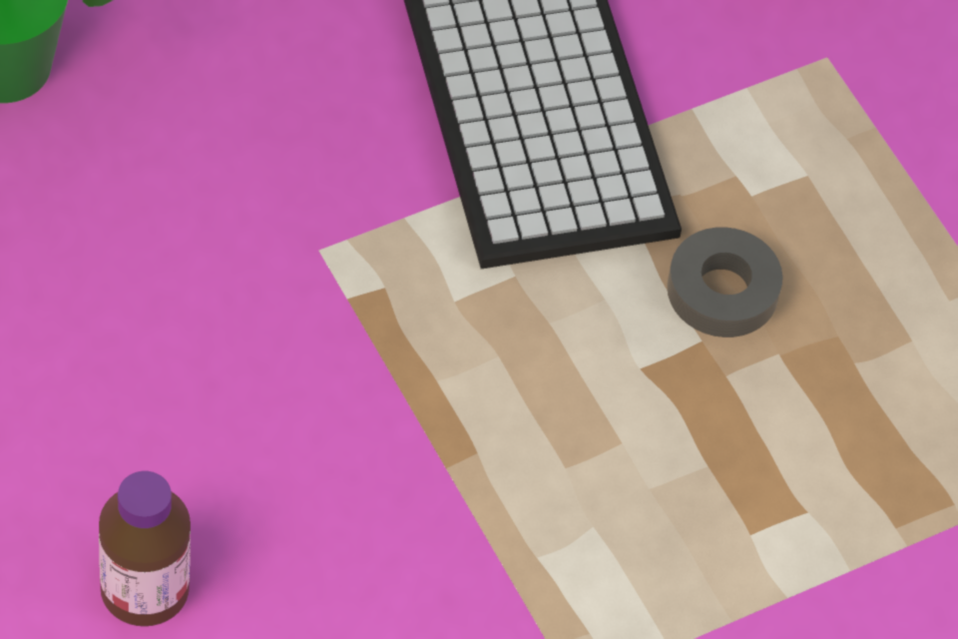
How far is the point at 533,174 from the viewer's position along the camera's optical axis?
2.336 m

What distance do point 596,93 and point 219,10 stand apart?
0.832 feet

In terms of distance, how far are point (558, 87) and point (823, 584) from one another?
0.383 metres

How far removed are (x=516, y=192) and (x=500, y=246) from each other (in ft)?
0.135

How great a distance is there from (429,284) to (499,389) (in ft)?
0.288

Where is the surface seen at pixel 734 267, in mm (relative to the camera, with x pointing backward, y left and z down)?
(-2318, -161, -33)

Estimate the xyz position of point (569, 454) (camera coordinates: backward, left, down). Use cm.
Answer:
(-224.0, -5.5, 8.2)

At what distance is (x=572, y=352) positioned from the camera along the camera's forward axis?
7.482 feet

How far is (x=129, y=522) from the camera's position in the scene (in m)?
2.080

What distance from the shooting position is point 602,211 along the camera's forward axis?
2.321 meters

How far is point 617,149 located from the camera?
235.2 centimetres

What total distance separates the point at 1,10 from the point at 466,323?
0.349 metres

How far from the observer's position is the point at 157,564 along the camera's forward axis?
2095 mm

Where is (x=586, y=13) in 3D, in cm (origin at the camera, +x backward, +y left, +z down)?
(-240.7, -7.0, -20.0)

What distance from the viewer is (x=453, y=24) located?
94.24 inches

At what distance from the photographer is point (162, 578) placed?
211.1 centimetres

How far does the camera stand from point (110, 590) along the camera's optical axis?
84.01 inches

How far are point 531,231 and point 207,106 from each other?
22.9 centimetres
